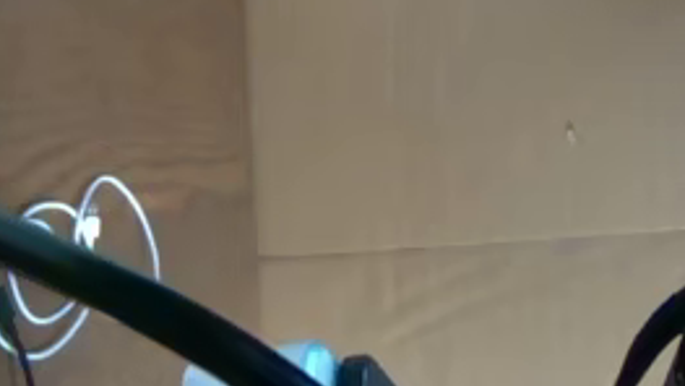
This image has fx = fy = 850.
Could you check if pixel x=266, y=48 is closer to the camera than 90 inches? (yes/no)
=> Yes
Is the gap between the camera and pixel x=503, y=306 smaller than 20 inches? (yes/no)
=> No
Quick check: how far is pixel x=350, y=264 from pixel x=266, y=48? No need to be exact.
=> ~11 inches
